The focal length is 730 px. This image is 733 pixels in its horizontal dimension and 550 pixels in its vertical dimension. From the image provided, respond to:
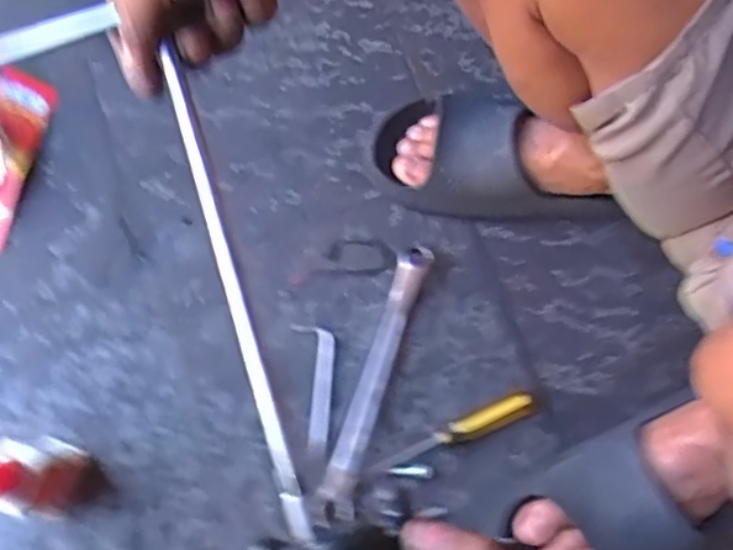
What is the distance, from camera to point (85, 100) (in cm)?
69.9

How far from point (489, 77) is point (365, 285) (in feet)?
0.826

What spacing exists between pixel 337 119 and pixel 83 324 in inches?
12.01

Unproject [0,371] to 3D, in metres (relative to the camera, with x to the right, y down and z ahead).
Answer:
(-0.313, 0.083, 0.629)

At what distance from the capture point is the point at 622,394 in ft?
2.152

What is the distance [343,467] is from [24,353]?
294mm

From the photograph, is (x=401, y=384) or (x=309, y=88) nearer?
(x=401, y=384)

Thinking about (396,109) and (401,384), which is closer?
(401,384)

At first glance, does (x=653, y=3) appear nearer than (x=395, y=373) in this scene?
Yes

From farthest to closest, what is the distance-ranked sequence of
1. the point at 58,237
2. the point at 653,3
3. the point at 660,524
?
the point at 58,237 > the point at 660,524 > the point at 653,3

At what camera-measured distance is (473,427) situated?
2.048 feet

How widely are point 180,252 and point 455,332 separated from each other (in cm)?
25.9

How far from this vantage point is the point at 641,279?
2.247 feet

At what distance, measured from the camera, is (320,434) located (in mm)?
627

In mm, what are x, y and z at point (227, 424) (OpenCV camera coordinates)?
(-119, 129, 631)

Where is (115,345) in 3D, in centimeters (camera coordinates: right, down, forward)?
(-22.1, 6.2, 64.6)

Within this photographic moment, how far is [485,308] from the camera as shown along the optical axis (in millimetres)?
669

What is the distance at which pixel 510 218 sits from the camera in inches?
27.26

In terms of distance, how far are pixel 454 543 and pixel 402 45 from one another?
1.854 feet

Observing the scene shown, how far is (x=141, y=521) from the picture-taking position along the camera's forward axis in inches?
23.89

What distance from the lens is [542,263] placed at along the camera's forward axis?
2.263 ft

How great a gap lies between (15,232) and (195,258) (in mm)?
166

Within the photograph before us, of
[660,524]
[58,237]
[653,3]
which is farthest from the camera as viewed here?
[58,237]
